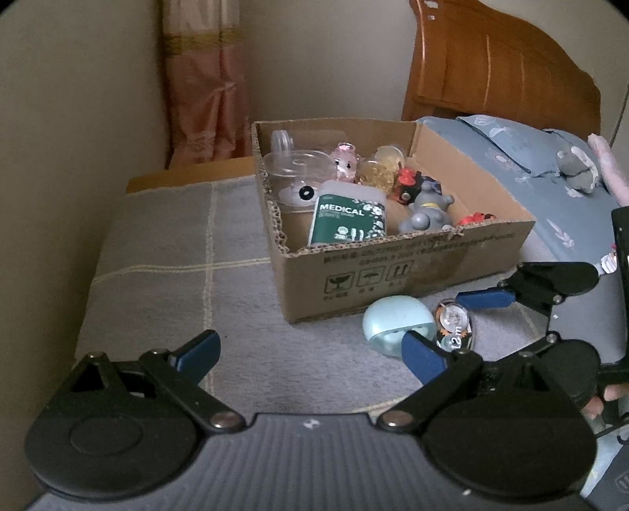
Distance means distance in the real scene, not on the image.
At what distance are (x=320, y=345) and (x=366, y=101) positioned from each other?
1231 millimetres

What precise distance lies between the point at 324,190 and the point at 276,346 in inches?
5.41

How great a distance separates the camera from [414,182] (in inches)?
11.79

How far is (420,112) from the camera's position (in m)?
1.03

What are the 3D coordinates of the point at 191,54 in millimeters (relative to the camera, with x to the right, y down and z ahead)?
(-327, -567, 592)

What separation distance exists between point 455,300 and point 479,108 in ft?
4.07

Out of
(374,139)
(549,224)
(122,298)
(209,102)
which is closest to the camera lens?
(122,298)

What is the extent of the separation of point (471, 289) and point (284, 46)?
3.628 ft

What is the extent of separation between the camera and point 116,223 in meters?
0.29

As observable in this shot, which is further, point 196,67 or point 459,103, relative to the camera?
point 459,103

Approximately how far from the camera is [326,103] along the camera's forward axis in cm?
111.8

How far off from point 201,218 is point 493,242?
298 millimetres

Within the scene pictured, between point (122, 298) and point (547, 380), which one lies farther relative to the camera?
point (122, 298)

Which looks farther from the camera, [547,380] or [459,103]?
[459,103]

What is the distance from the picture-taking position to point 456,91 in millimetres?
960

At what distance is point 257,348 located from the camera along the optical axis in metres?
0.21

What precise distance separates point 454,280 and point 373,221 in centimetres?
9.9

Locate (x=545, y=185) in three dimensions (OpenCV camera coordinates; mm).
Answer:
(796, -267, 738)

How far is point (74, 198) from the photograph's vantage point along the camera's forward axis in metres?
0.28

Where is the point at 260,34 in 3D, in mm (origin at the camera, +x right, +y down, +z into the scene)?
(-194, -862, 840)

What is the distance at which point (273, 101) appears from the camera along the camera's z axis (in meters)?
1.06

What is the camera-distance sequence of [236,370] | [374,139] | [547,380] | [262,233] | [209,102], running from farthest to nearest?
[209,102], [374,139], [262,233], [236,370], [547,380]

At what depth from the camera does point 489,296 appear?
21.6cm
